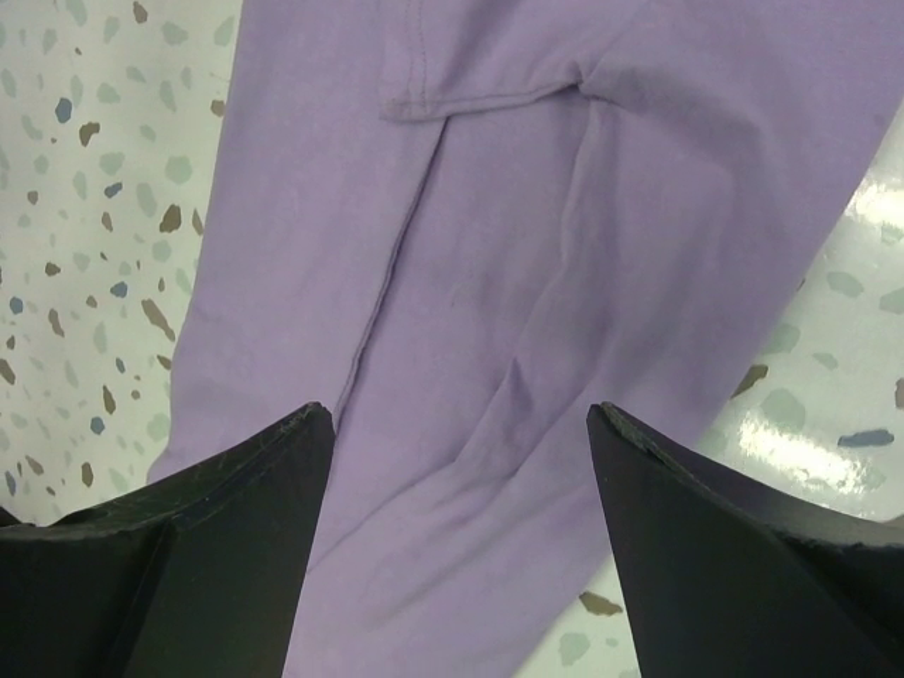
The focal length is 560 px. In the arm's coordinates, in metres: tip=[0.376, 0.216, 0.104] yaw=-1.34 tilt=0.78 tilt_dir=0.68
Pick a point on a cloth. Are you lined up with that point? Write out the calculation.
Cloth: pixel (497, 218)
Where the gripper would land, going straight down: (541, 355)
Offset right in the picture ≈ -0.019 m
Offset up in the picture ≈ 0.055 m
Picture right, in the arm's axes = (cos(yaw), sin(yaw)) = (cos(-1.34), sin(-1.34)) = (0.229, -0.973)
Picture up, in the arm's axes = (-sin(yaw), cos(yaw)) = (0.973, 0.229)
Move = offset right × picture right + offset up × picture up = -0.019 × (0.229, -0.973) + 0.055 × (0.973, 0.229) = (0.049, 0.031) m
Goal = tip + move = (0.376, 0.216) + (0.049, 0.031) = (0.425, 0.247) m
Length of the move = √(0.049² + 0.031²) = 0.058 m
Lined up (within 0.02 m)? 0.058 ≥ 0.02, so no
